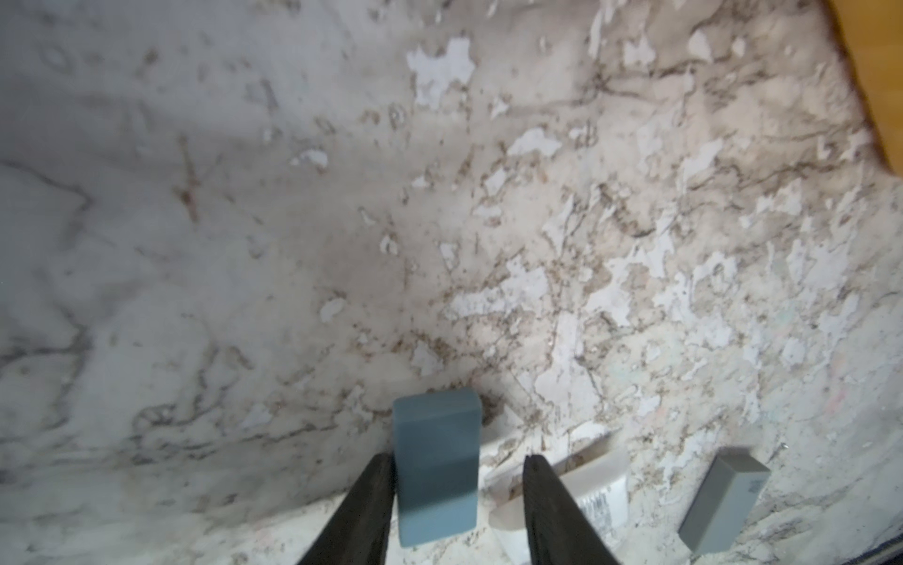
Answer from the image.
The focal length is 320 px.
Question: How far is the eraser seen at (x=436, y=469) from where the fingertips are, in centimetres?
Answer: 0.8 cm from the fingertips.

